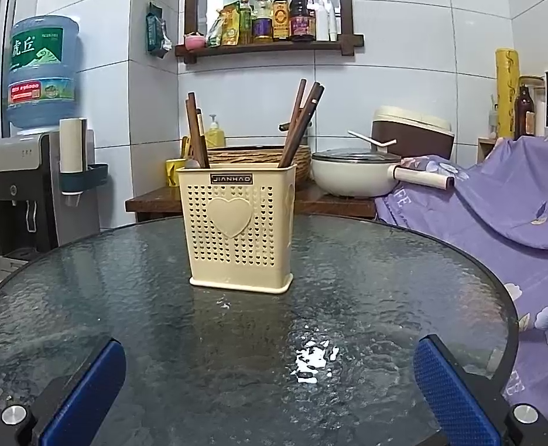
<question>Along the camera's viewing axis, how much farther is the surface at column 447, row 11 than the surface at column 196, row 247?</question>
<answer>734 mm</answer>
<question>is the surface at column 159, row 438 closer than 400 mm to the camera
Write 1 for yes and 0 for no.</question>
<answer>1</answer>
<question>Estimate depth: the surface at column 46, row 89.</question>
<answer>928 mm</answer>
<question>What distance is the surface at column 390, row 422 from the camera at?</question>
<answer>225 mm</answer>
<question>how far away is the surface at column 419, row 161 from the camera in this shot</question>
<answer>1035 mm</answer>
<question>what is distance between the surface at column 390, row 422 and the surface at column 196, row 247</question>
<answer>320 mm</answer>
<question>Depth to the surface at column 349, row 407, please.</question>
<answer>247 mm</answer>
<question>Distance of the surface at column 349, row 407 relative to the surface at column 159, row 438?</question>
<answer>143 mm</answer>
